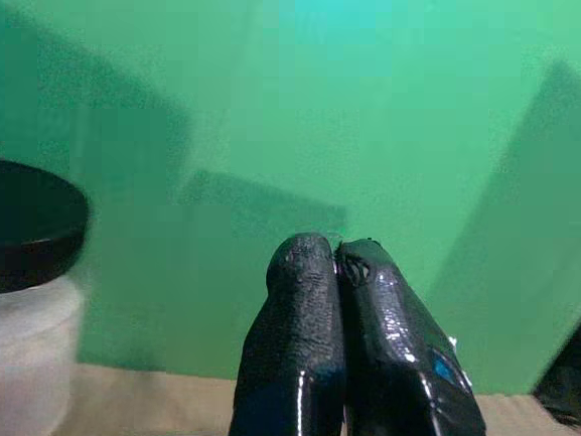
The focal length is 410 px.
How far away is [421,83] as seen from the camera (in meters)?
0.29

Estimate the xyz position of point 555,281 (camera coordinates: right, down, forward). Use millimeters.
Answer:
(286, 69, 437)

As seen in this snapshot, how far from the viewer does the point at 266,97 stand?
0.887 ft

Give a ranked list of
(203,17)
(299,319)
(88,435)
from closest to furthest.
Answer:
(299,319) < (203,17) < (88,435)

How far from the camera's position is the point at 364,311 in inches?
2.65

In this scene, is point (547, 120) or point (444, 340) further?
point (547, 120)

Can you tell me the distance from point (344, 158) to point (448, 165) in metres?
0.09

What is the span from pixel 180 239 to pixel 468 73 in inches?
9.63

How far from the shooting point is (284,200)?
0.31 meters

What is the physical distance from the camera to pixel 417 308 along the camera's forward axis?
0.227 feet

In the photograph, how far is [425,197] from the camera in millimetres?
342

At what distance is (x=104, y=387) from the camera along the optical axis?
0.33 m

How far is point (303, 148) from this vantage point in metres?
0.29

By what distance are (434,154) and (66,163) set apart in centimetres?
26.3

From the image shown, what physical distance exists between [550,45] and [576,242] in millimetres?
213

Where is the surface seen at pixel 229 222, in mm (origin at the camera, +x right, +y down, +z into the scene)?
(-45, 3, 304)

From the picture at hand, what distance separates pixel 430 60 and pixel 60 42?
9.21 inches

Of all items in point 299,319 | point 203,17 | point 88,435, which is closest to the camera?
point 299,319

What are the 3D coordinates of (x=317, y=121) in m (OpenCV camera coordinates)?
(0.019, -0.067, 0.287)

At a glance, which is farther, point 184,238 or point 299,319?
point 184,238

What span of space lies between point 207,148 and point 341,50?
0.11 meters

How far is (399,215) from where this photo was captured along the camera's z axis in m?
0.34

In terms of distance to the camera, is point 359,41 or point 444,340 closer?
point 444,340
